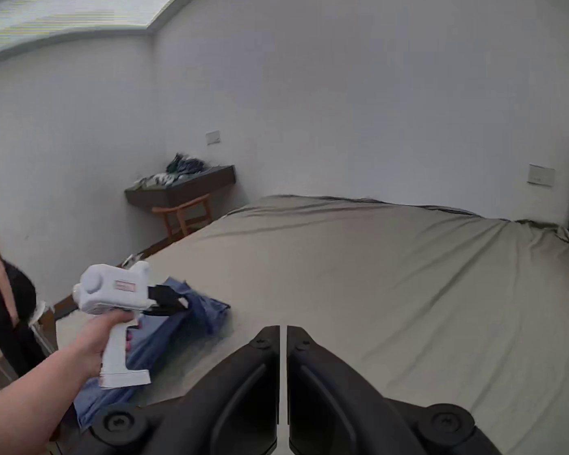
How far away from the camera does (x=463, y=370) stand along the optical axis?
1.017ft

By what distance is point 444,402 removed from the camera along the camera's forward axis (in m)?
0.267

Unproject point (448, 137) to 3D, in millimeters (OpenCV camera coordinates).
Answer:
(796, -441, 887)

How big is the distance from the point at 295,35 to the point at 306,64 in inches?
8.35

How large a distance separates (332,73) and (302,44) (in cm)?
27.1

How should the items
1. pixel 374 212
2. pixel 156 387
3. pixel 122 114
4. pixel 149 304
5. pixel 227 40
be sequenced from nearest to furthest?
pixel 149 304 → pixel 156 387 → pixel 374 212 → pixel 227 40 → pixel 122 114

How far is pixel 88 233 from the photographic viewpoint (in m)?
1.584

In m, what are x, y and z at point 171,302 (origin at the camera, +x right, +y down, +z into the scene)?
(-0.215, 0.141, 0.390)

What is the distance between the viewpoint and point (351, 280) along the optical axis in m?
0.658

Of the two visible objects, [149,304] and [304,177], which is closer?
[149,304]

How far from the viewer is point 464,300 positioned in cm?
47.8

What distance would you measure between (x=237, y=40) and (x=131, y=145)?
1.368 meters

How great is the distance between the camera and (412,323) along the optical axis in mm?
463

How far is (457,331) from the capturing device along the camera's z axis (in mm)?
400

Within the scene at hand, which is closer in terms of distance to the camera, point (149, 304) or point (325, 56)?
point (149, 304)

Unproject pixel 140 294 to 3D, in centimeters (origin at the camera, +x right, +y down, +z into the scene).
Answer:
(-23.9, 10.9, 32.6)

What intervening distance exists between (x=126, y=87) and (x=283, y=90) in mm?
1651

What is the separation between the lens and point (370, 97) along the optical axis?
1.023m

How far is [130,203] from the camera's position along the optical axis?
184.0 cm

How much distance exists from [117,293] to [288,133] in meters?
1.321

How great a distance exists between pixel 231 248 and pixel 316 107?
91.2 cm

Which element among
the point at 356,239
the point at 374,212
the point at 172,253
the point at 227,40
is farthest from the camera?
the point at 227,40

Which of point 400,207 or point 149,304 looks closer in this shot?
point 149,304
